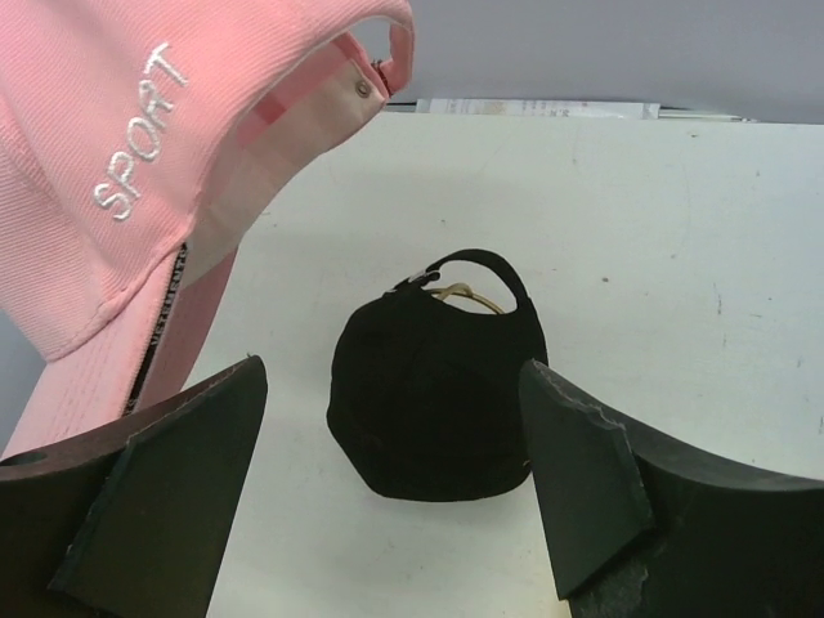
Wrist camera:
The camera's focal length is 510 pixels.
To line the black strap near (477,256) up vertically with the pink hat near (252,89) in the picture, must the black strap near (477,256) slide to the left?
yes

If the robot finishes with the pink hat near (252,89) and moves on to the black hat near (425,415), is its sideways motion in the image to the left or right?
right

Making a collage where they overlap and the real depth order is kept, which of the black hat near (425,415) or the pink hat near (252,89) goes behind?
the black hat

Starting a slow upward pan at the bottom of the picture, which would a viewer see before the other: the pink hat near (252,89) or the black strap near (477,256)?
the black strap

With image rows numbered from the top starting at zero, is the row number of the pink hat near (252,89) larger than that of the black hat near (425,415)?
no

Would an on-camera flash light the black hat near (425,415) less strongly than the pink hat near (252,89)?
yes

